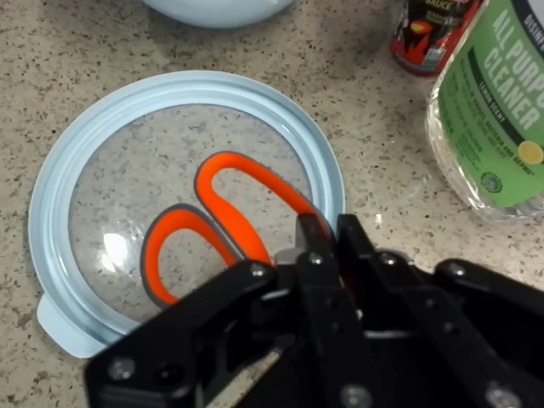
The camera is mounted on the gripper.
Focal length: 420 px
What's the camera depth reading for the point at <433, 259>? Answer in inches.
9.9 in
The point at <69, 276> — depth? Answer in inches.
9.2 in
How far apart are the point at <69, 276> and the point at <469, 43> in real space, point to point? Answer in inches.
10.1 in
Depth-wise, the point at <467, 199> or the point at <193, 301>: which comes first?
The point at <193, 301>
From the camera's point of view, is the point at <458, 122> or the point at <522, 105> farther away?
The point at <458, 122>
